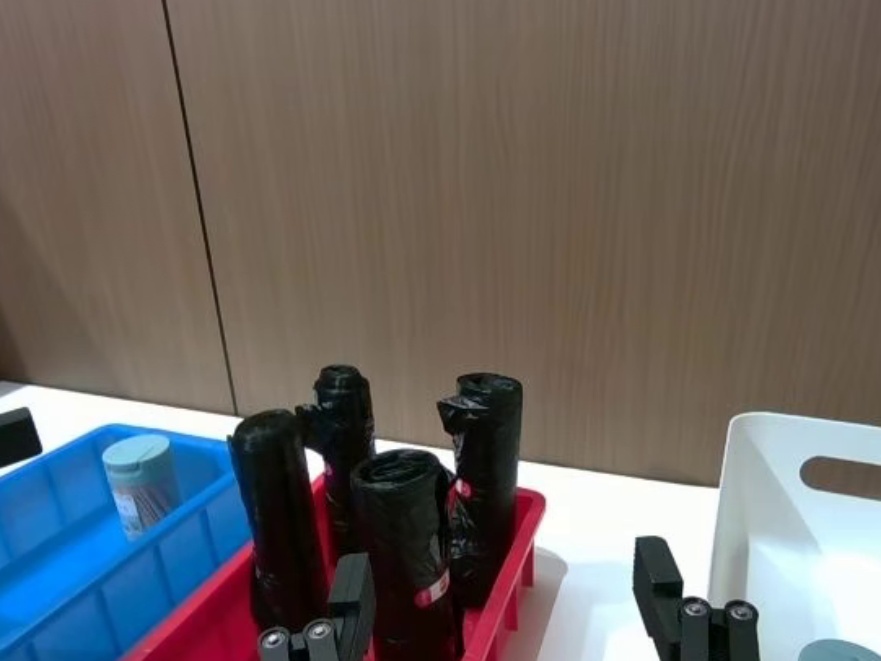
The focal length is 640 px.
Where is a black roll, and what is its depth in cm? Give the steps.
Position in the image: (287, 595)
Edges: (251, 525), (314, 516)
Span in the image = sqrt((314 - 251)**2 + (525 - 516)**2) = 64 px
True span ~ 3.6 cm
Distance = focal length * true span / span in the image = 640 * 3.6 / 64 = 36.0 cm
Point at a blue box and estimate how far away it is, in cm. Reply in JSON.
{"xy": [48, 639], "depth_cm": 36.5}
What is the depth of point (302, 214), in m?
0.644
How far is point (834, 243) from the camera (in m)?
0.509
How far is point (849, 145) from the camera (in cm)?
48.3
